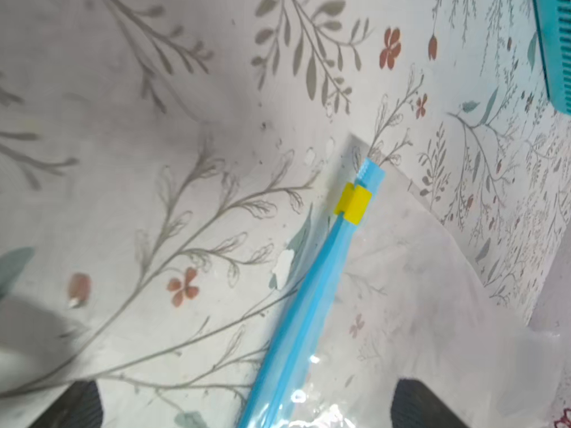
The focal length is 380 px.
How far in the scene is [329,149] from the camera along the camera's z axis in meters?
0.15

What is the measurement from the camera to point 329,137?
15.0cm

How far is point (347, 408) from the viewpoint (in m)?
0.24

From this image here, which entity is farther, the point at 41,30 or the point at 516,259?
the point at 516,259

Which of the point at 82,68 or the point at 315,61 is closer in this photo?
the point at 82,68

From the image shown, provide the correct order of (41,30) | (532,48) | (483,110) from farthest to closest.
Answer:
(532,48)
(483,110)
(41,30)

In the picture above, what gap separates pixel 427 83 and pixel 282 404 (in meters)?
0.16

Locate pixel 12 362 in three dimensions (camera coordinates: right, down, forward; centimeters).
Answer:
(-6.5, 3.3, 8.7)

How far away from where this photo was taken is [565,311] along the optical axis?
74.9cm

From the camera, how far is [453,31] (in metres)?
0.20

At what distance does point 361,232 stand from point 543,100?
28.8 cm

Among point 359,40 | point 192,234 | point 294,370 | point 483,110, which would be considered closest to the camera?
point 192,234

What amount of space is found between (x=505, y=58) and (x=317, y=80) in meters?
0.20

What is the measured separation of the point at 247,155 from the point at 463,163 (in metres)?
0.20

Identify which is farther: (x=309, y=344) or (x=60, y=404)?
(x=309, y=344)

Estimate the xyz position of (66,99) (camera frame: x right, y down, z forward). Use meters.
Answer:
(-0.048, -0.024, 0.077)

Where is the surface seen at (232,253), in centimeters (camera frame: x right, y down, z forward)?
(-1.9, 1.2, 13.1)

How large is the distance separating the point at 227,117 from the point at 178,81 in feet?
0.06

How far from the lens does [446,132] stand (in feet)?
0.76

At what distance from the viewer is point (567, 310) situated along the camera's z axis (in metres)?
0.75

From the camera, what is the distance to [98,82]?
81 mm

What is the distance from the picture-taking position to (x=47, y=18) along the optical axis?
0.230 feet
